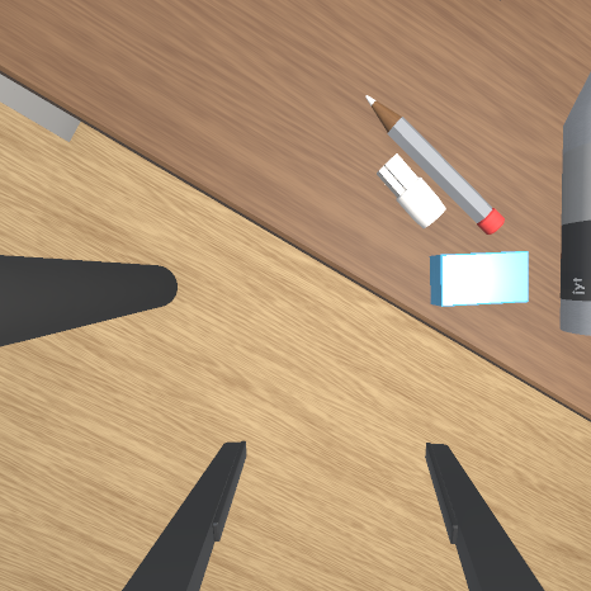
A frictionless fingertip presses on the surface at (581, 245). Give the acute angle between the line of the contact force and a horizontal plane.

About 13 degrees.

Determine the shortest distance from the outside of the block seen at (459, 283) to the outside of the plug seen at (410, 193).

About 1.4 cm.

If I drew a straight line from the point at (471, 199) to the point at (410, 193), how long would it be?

About 3.1 cm.

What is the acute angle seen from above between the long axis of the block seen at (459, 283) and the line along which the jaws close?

About 3 degrees.

